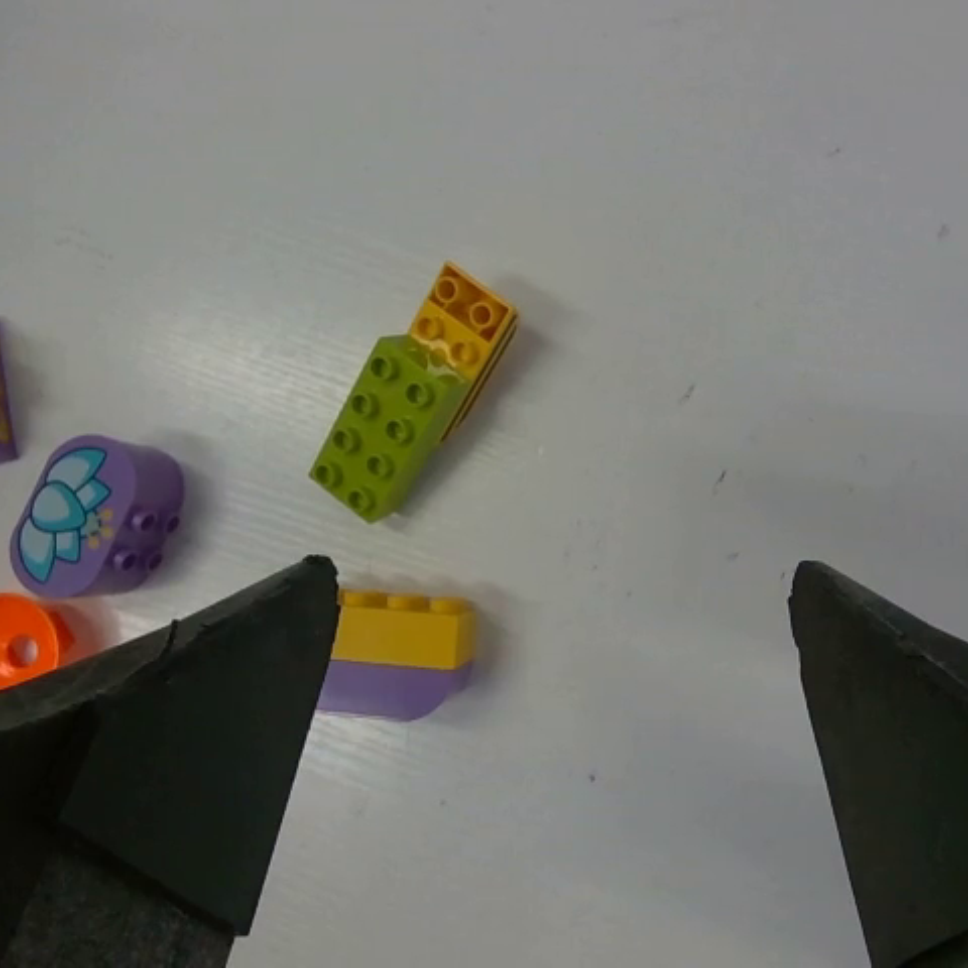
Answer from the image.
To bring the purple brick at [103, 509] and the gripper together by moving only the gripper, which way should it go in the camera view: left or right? Left
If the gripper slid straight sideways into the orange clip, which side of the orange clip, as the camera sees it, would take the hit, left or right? Right
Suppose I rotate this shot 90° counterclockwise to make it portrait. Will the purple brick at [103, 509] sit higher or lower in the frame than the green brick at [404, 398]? Lower
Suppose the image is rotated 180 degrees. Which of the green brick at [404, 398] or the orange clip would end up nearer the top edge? The orange clip
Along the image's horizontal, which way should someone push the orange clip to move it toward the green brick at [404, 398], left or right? Right
